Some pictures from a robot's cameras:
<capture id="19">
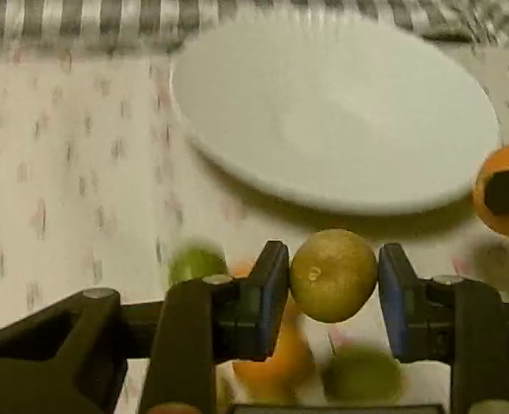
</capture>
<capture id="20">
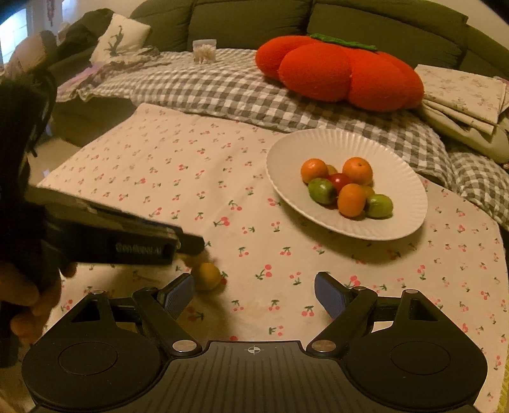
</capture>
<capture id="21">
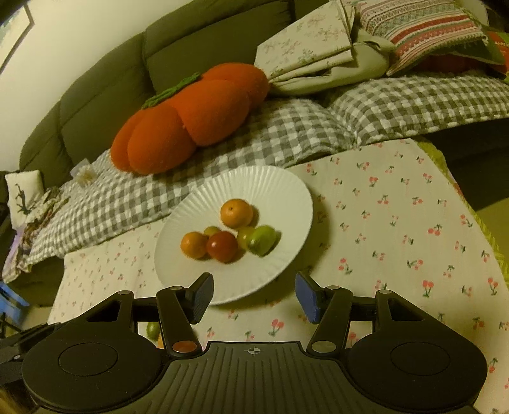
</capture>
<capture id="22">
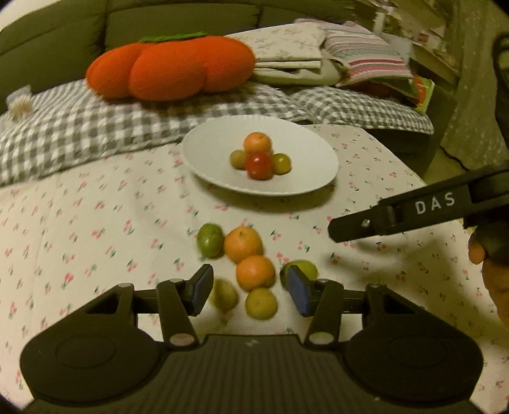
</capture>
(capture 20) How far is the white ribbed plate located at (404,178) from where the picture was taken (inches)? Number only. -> 10.9
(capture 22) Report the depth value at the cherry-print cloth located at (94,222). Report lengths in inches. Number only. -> 9.2
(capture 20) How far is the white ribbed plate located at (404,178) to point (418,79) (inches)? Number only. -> 10.2
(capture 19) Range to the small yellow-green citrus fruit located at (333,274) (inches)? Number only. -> 5.5
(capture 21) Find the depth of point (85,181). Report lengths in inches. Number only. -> 23.0
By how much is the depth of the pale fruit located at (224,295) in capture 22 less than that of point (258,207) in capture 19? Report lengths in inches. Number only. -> 5.2
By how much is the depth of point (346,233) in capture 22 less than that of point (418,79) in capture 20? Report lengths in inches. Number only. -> 6.9
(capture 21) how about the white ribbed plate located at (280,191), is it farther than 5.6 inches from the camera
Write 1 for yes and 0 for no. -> 1
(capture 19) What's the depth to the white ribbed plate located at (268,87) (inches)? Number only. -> 14.8
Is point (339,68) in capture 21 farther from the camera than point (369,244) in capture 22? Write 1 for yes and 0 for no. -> 1
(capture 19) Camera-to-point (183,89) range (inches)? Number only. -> 12.8
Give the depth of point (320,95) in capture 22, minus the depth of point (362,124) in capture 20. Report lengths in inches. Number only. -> 6.7
